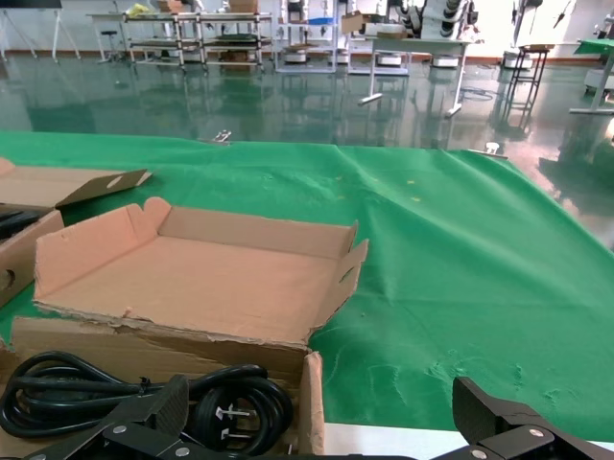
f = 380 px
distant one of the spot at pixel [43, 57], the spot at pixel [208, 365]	The spot at pixel [43, 57].
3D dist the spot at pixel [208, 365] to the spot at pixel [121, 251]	19.2 centimeters.
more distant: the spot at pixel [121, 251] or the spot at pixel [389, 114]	The spot at pixel [389, 114].
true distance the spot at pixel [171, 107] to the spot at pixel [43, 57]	336.6 centimeters.
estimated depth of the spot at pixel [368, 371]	29.0 centimeters.
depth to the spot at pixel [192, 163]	64.0 centimeters.
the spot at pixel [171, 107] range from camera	331.6 centimeters.
